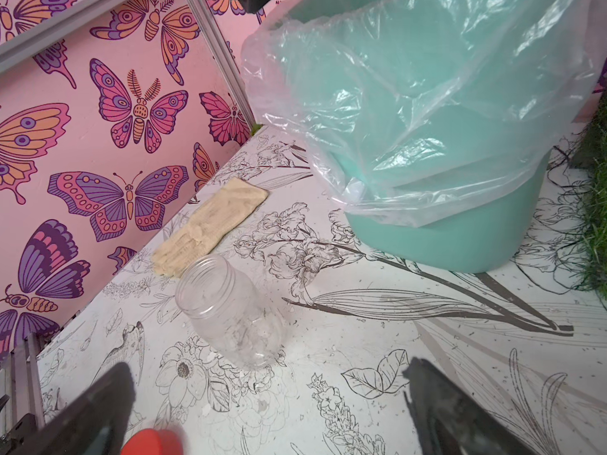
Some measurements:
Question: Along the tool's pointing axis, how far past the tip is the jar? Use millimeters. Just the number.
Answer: 141

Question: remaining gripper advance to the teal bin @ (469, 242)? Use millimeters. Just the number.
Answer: 160

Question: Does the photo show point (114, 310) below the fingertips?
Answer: no

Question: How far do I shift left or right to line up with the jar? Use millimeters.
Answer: left by 34

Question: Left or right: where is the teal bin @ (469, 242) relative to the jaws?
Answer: right

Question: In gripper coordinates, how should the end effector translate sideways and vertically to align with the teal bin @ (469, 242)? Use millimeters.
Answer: right by 181 / down by 46

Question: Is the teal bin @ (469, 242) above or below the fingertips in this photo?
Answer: above

